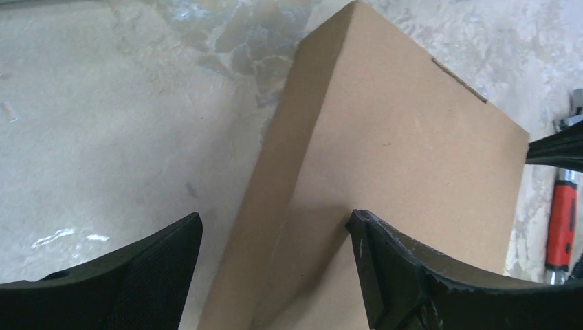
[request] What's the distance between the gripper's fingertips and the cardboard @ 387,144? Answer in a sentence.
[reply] Right now, the cardboard @ 387,144 is 7.0 centimetres from the gripper tips.
